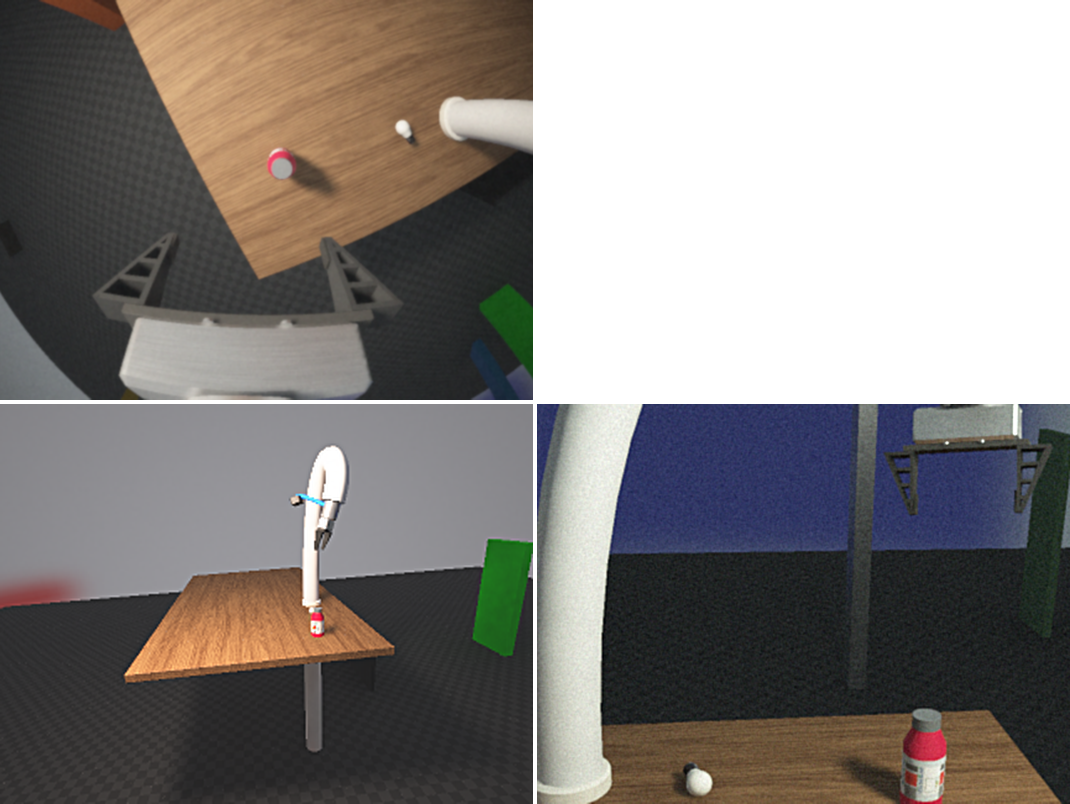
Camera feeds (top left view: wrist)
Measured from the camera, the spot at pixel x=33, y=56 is 116.5 cm away.
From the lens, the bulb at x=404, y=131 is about 40.8 cm away.
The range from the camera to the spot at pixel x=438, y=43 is 37.0 cm.
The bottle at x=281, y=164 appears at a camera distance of 36.1 cm.
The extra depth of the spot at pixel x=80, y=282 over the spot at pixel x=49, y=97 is 44.8 cm.
